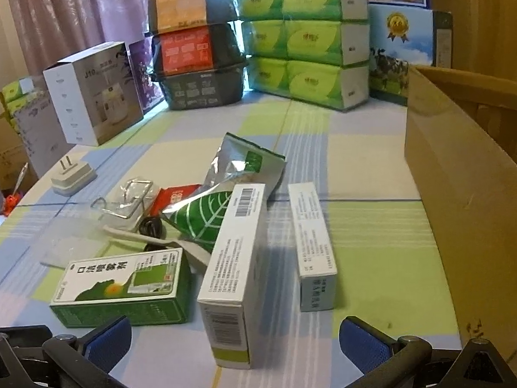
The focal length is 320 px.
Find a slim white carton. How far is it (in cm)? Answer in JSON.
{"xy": [311, 245], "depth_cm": 23.8}
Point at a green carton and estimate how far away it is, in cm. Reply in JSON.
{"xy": [126, 284], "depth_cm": 24.5}
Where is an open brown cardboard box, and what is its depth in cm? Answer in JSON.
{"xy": [485, 202], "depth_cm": 15.6}
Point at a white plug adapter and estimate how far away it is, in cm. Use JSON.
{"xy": [73, 176], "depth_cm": 44.3}
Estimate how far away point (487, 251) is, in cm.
15.5
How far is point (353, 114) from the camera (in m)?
0.516
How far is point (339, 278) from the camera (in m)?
0.258
